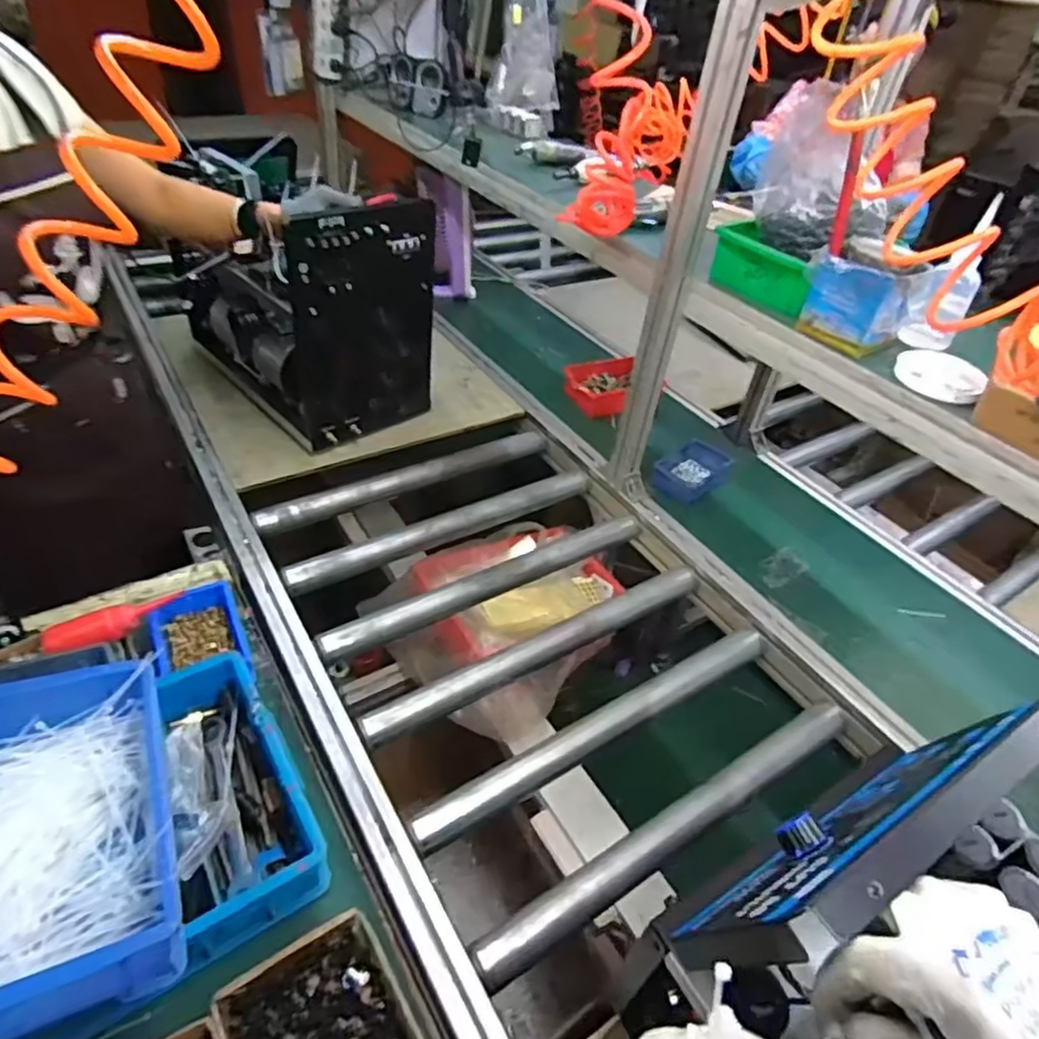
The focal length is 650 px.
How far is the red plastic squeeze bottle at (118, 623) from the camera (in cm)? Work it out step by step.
Edge pixels: (39, 637), (181, 594)
Real span ≈ 18.2 cm
Apparent span = √((181 - 39)² + (637 - 594)²) = 148 px
Depth = focal length · real span / apparent span = 650 · 18.2 / 148 = 79.9 cm
